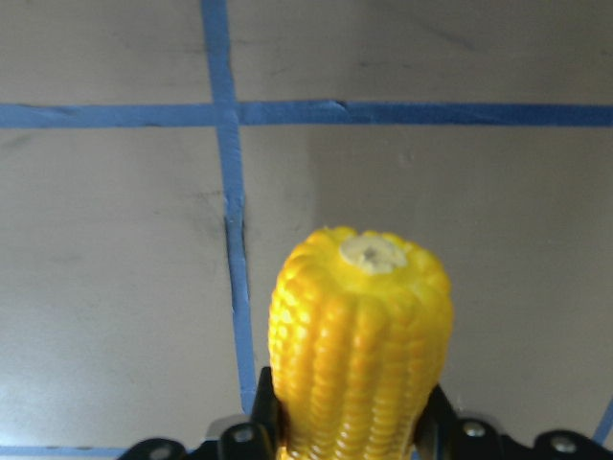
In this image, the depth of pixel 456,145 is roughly 188 mm.
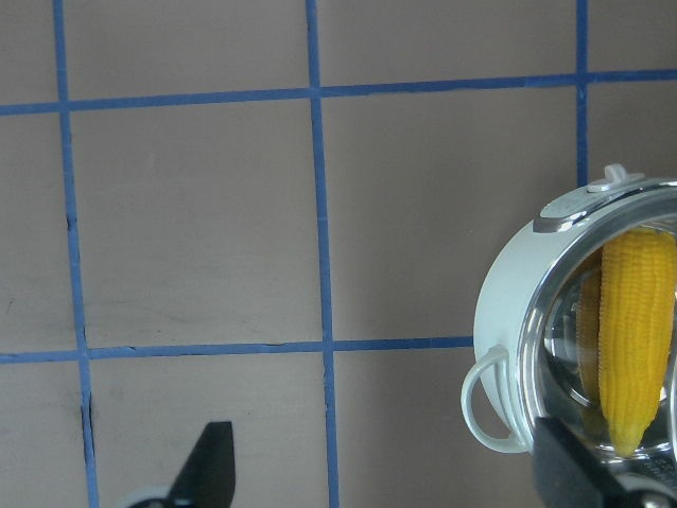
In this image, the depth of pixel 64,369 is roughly 481 mm.
